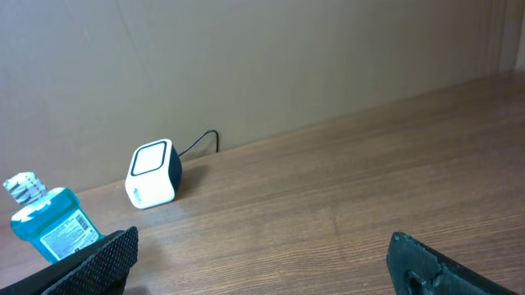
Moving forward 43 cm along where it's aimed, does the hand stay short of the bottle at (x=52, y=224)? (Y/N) N
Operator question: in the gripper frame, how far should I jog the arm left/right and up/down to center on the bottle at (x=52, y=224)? 27.4 cm left; 16.4 cm down
